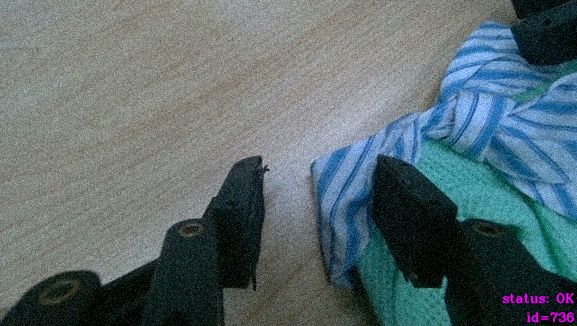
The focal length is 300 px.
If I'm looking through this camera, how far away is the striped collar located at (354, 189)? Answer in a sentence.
From where the picture was taken, the striped collar located at (354, 189) is about 3.6 in away.

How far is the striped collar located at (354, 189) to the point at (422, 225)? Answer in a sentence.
Measured point to point, the striped collar located at (354, 189) and the point at (422, 225) are 1.1 in apart.

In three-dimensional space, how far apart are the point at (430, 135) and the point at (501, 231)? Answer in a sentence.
The actual distance between the point at (430, 135) and the point at (501, 231) is close to 2.0 in.

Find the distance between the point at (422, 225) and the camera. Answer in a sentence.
The estimated depth of the point at (422, 225) from the camera is 2.6 in.

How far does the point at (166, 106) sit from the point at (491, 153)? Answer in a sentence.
As the crow flies, the point at (491, 153) to the point at (166, 106) is 5.2 in.

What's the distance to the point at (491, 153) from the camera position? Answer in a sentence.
Along the camera's viewing axis, the point at (491, 153) is 4.4 in out.

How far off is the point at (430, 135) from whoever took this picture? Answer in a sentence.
As far as I can tell, the point at (430, 135) is 4.2 in from the camera.

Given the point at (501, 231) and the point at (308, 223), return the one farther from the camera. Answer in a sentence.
As for the point at (501, 231) and the point at (308, 223), the farther away is the point at (308, 223).

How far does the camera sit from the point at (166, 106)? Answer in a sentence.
From the viewpoint of this photo, the point at (166, 106) is 5.0 in away.

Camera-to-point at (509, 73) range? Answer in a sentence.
The photo places the point at (509, 73) at a depth of 4.9 in.

